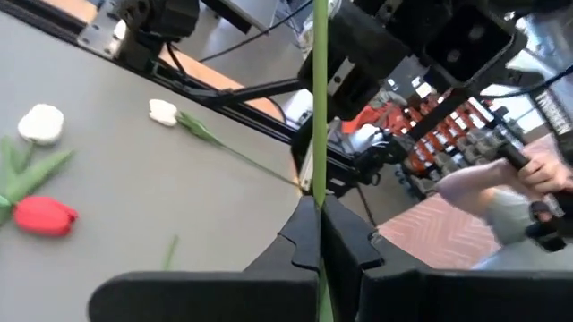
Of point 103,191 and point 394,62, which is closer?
point 394,62

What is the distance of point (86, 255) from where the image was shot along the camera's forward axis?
0.28m

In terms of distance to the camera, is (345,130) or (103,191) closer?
(103,191)

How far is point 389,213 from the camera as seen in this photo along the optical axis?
110.26 inches

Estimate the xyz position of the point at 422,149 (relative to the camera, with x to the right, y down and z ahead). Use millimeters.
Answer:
(1675, -178, 3640)

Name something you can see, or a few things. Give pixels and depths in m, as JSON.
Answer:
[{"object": "green stem", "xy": [320, 97], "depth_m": 0.093}]

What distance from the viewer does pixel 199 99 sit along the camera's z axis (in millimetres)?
542

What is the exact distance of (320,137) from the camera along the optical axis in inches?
3.73

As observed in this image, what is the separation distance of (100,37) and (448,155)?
3.60 metres

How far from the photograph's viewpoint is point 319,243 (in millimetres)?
70

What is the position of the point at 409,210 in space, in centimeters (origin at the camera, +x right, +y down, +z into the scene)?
(87.0, 33.8, 208.9)

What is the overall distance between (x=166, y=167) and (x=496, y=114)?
11.966 ft

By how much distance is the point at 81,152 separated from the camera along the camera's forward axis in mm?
347

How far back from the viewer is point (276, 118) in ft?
2.26

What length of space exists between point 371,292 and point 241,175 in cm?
46.4

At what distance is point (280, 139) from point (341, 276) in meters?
0.59

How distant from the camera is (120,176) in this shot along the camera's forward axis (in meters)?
0.36

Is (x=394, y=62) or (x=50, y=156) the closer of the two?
(x=394, y=62)
